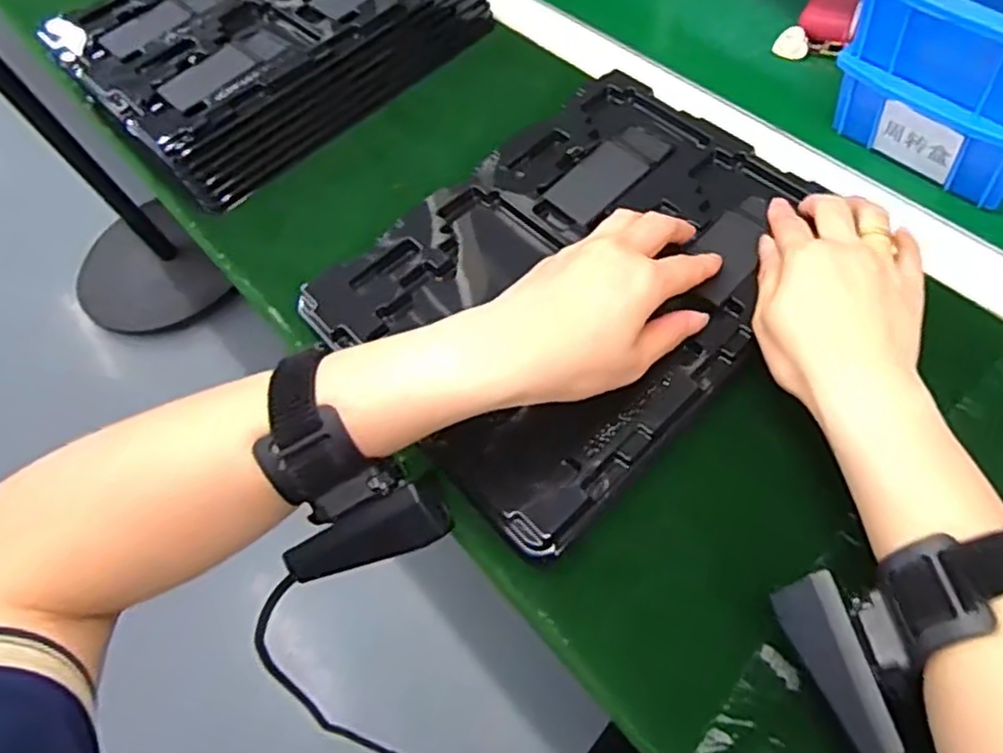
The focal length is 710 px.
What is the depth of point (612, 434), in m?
0.409
